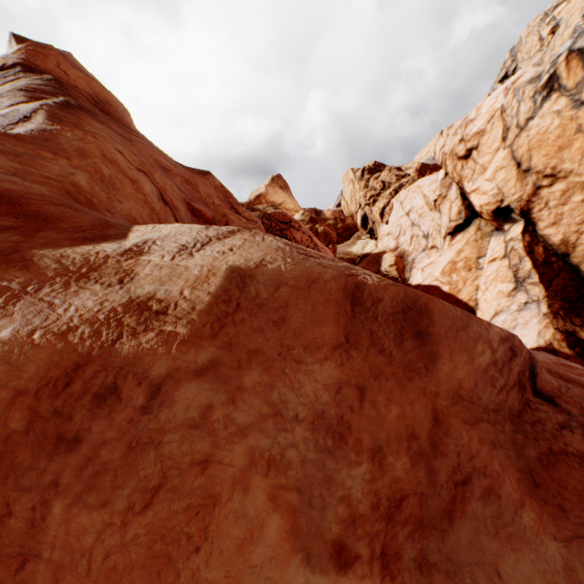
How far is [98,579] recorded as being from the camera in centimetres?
134

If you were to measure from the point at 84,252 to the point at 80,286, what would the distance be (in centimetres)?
47

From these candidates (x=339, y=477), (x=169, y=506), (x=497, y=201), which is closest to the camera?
(x=169, y=506)

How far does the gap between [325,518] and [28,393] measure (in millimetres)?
1770

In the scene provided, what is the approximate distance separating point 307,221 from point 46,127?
40701mm

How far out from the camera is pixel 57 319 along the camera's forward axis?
186 cm

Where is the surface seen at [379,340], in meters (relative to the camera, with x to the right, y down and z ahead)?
(0.70, 0.39, 2.34)

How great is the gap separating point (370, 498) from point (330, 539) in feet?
1.24

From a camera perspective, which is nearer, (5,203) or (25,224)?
(25,224)

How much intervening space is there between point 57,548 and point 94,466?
1.17 feet

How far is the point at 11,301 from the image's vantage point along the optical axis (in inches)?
75.4

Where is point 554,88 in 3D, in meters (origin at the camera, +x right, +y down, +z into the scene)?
(12.96, -10.03, 14.42)

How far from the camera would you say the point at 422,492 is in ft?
6.79

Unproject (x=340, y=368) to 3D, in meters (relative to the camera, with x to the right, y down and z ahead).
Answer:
(0.34, 0.54, 2.06)

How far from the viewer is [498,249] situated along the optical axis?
59.8 feet

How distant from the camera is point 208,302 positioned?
6.74 feet

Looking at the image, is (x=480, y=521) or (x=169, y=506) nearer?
(x=169, y=506)

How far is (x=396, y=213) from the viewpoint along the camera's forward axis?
4284 centimetres

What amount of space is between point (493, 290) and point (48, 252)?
20.7m

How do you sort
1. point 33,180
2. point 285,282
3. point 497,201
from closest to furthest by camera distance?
point 285,282
point 33,180
point 497,201

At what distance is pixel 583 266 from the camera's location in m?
15.1

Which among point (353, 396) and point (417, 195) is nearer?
point (353, 396)

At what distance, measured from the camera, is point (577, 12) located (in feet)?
46.3
